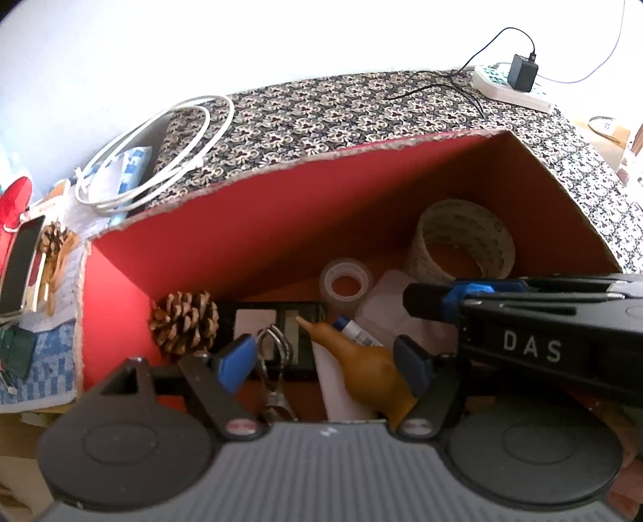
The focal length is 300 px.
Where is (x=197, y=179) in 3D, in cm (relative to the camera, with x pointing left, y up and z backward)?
(17.1, 11.0, -34.1)

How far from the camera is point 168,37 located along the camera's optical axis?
32.5 cm

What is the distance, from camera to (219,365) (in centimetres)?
10.0

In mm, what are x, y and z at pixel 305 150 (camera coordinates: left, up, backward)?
(34, 148, -361)

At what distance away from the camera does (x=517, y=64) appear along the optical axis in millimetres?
371

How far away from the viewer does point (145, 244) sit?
158 millimetres

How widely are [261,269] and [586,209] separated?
43.7 centimetres

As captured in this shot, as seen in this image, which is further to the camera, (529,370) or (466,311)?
(466,311)

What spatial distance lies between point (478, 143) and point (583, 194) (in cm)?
30.9

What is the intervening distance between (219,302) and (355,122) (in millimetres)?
311

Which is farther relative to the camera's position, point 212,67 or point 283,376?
point 212,67

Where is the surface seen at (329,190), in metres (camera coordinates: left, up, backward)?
(0.002, 0.047, -0.182)

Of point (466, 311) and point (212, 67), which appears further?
point (212, 67)

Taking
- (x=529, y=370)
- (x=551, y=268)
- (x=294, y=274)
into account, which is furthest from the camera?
(x=294, y=274)

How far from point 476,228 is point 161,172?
14.07 inches

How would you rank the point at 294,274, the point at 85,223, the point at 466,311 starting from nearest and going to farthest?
1. the point at 466,311
2. the point at 294,274
3. the point at 85,223

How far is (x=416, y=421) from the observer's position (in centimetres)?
6.2

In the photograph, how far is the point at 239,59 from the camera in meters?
0.408

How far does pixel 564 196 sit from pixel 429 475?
0.624 feet

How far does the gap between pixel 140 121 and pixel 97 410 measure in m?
0.578

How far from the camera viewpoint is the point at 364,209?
0.680 feet

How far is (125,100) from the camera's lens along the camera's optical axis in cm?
38.5

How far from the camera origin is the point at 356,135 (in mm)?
376
